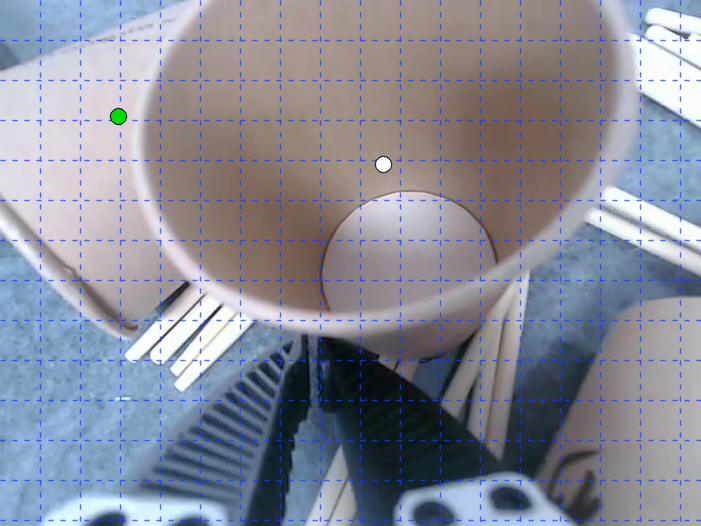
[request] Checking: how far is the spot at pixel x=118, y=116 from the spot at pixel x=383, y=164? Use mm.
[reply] approximately 63 mm
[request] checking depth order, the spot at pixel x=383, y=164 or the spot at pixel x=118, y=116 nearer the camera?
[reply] the spot at pixel x=118, y=116
